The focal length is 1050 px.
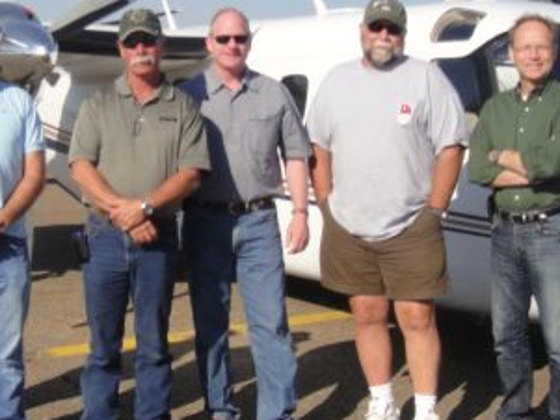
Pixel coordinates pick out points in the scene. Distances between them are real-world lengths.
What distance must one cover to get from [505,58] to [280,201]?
2.19 metres

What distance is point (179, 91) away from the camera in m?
4.92

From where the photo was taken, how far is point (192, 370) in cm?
691

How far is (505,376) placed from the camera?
5409 mm

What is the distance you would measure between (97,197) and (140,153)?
0.29m

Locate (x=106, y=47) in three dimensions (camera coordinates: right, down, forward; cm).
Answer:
(-163, -154, 981)

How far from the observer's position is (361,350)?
552 centimetres

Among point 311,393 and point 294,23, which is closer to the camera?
point 311,393

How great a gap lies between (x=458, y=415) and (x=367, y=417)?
2.32 feet

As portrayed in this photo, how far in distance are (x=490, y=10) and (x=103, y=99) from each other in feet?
10.7

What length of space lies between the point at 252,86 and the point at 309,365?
2530 mm

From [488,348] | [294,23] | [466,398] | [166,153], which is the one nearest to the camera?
[166,153]

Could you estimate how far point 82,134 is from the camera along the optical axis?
4.86 metres

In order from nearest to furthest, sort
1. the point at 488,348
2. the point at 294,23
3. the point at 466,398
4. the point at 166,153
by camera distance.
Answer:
the point at 166,153
the point at 466,398
the point at 488,348
the point at 294,23

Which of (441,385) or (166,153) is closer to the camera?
(166,153)

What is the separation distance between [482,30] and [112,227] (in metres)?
3.19

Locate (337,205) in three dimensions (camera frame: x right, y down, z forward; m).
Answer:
(0.29, -0.02, 5.36)

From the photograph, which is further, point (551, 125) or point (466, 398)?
point (466, 398)

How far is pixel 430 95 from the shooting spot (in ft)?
16.9

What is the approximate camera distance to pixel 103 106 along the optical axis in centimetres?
487

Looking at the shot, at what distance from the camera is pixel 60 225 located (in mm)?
14786

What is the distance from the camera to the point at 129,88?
16.0ft

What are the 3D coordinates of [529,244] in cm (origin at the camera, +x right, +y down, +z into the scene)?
(117, 16, 512)
